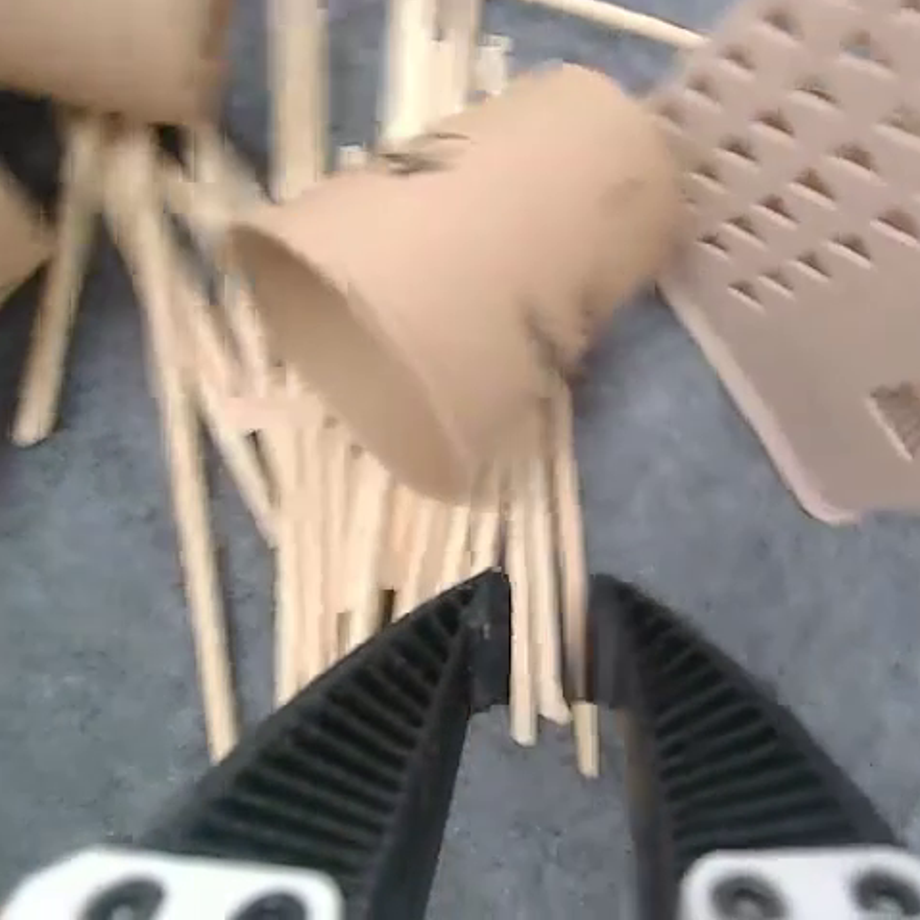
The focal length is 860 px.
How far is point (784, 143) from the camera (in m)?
0.191
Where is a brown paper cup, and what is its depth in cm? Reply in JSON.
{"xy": [450, 275], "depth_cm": 15.9}
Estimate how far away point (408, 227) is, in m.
0.157
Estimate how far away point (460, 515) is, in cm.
23.1
